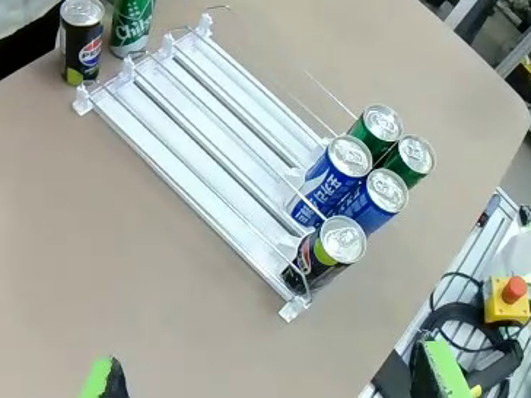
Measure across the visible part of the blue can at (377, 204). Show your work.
Physical size: about 4.8 cm
Endpoints: (359, 185), (390, 218)
Size in pixels = sqrt((390 - 359)^2 + (218 - 185)^2) = 45 px
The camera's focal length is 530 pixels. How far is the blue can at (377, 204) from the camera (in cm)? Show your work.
Depth = focal length * physical size / size in pixels = 530 * 4.8 / 45 = 56.5 cm
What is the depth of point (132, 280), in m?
0.580
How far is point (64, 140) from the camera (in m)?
0.622
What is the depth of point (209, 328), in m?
0.584
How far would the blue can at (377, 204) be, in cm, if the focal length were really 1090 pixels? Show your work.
Depth = focal length * physical size / size in pixels = 1090 * 4.8 / 45 = 116.3 cm
